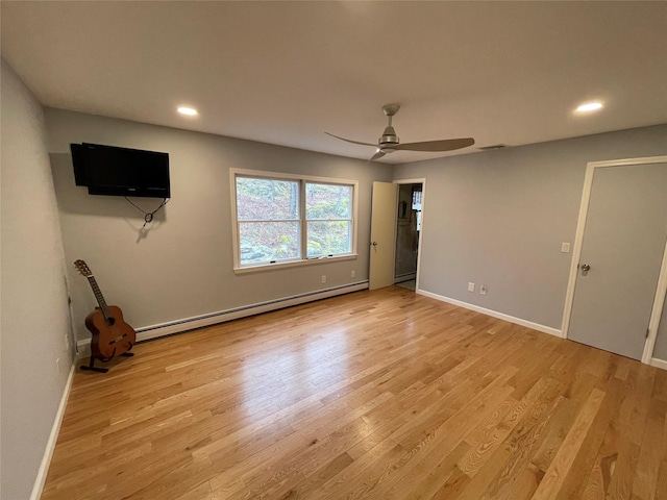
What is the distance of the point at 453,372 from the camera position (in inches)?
99.8

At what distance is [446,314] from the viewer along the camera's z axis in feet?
13.0

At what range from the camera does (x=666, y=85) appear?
1.76 m

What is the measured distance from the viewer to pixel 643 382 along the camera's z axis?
242 cm

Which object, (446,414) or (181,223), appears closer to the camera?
(446,414)

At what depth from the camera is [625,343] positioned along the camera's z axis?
2846 mm

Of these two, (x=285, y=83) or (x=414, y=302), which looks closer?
(x=285, y=83)

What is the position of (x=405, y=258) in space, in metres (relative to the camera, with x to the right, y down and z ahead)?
(1.64, 0.20, 5.95)

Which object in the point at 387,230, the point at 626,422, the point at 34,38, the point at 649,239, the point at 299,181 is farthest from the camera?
the point at 387,230

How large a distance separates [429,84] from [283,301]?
3257 mm

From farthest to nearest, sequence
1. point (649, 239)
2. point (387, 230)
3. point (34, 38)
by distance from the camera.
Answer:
point (387, 230) → point (649, 239) → point (34, 38)

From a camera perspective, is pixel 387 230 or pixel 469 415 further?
pixel 387 230

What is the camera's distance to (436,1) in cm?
110

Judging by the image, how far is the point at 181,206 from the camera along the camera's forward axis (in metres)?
3.08

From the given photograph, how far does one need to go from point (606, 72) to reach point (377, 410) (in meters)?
2.72

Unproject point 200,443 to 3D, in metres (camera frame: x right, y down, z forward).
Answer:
(-0.87, 1.27, 1.72)

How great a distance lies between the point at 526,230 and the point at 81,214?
510 centimetres

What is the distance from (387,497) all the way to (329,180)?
3.79 m

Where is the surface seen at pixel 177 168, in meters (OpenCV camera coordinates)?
(-1.78, -0.94, 3.01)

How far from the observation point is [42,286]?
1.80m

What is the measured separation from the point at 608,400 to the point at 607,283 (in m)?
1.38

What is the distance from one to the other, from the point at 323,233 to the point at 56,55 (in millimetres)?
3368

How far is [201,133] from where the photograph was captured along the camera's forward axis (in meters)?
3.12
